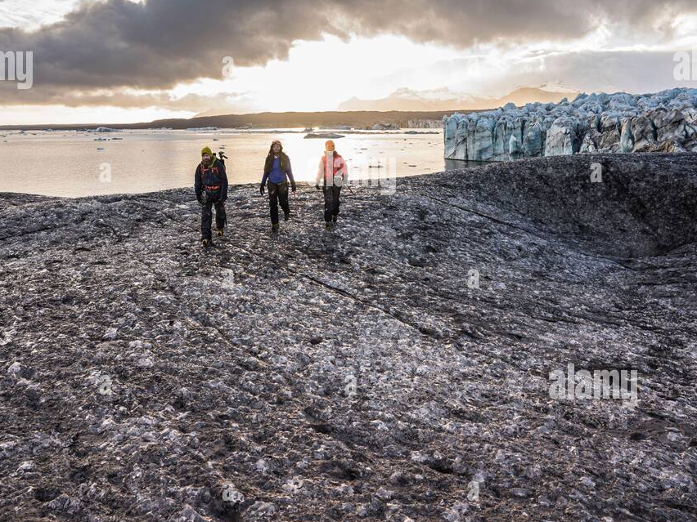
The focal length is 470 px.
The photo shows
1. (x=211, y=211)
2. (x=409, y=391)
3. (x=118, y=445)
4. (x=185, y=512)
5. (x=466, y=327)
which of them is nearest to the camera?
(x=185, y=512)

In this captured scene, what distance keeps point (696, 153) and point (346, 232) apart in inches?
878

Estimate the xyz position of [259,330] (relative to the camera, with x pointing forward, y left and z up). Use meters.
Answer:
(11.19, 2.05, -1.56)

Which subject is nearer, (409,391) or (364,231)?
(409,391)

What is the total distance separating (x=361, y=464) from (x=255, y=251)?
946cm

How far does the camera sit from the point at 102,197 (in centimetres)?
2204

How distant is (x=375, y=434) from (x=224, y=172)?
33.5ft

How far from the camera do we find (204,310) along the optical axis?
11765 millimetres

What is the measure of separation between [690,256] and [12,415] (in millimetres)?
20871

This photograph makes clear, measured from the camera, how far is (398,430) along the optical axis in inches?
320

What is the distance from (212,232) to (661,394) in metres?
13.6

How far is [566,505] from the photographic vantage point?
21.0 feet

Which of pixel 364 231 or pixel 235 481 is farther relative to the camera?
pixel 364 231

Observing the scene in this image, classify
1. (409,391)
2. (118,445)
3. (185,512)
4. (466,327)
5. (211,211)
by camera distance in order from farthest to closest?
1. (211,211)
2. (466,327)
3. (409,391)
4. (118,445)
5. (185,512)

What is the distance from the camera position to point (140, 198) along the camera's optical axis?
70.0 feet

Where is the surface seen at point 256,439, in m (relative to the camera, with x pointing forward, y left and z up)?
(7.71, 1.43, -2.75)

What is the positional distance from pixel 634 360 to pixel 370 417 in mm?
6422

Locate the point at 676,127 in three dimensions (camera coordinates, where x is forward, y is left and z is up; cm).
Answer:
(4691, -3345, 1367)

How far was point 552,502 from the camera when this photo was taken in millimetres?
6437

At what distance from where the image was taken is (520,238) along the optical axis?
1952 cm

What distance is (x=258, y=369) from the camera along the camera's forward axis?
971 centimetres

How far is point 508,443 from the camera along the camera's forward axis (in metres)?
7.71

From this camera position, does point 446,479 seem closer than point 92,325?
Yes
